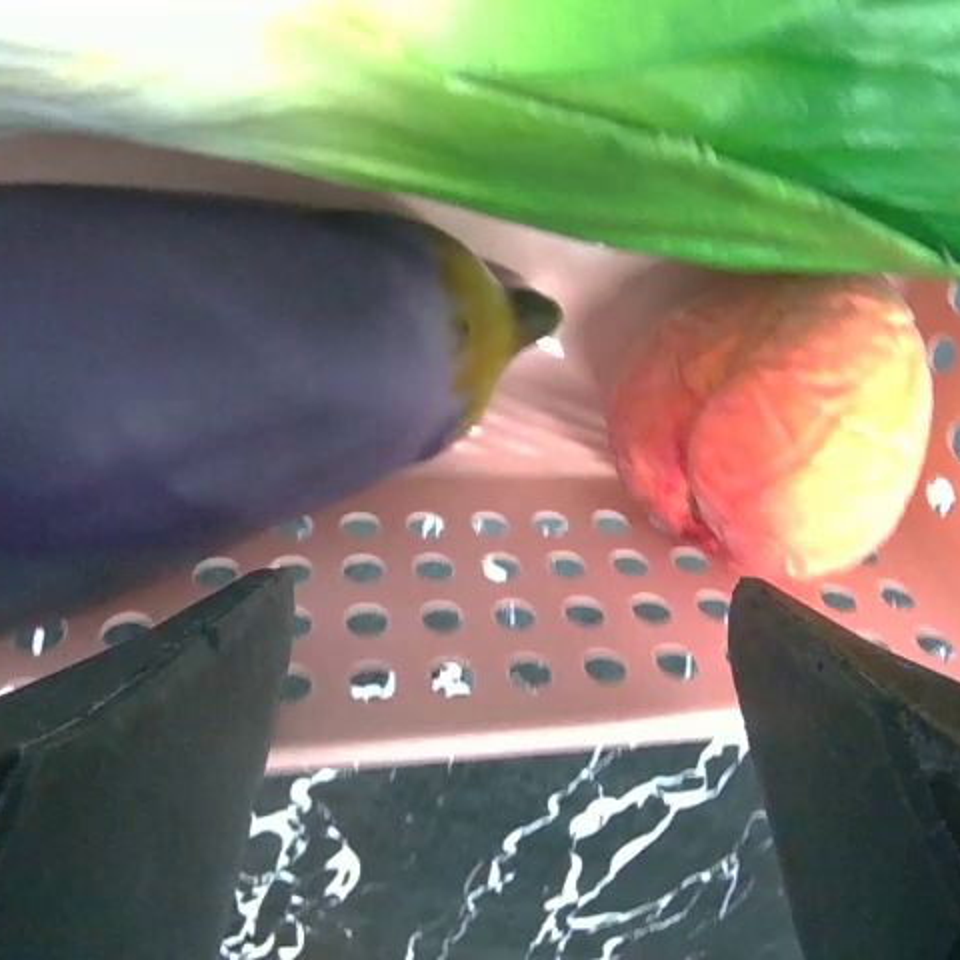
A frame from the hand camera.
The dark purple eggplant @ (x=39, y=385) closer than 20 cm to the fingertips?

yep

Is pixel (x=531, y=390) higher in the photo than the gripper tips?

yep

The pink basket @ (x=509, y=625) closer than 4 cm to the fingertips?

yep

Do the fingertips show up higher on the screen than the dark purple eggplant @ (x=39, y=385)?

nope

